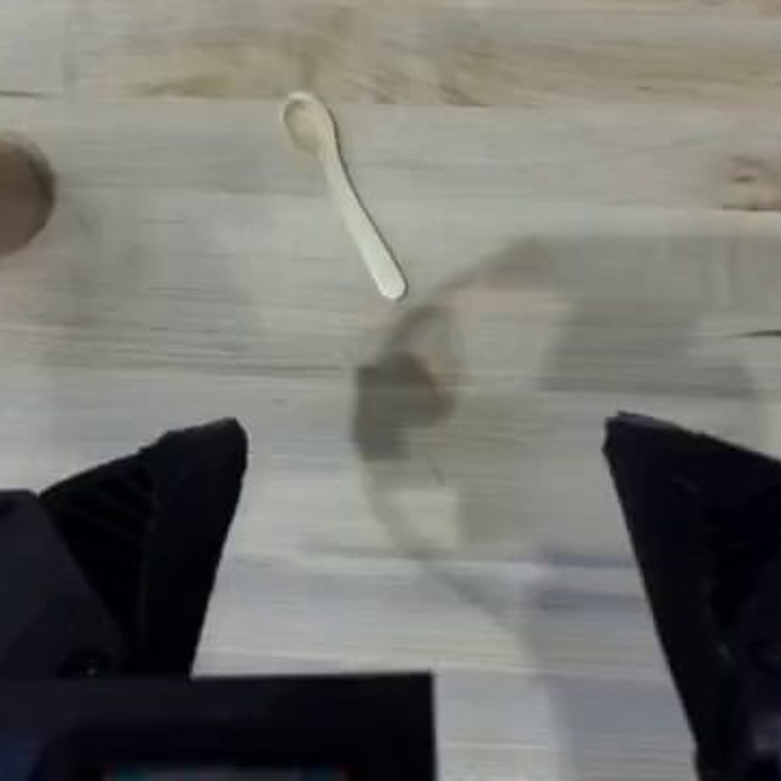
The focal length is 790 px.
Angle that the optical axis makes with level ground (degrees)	83
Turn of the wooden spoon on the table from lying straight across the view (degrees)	59
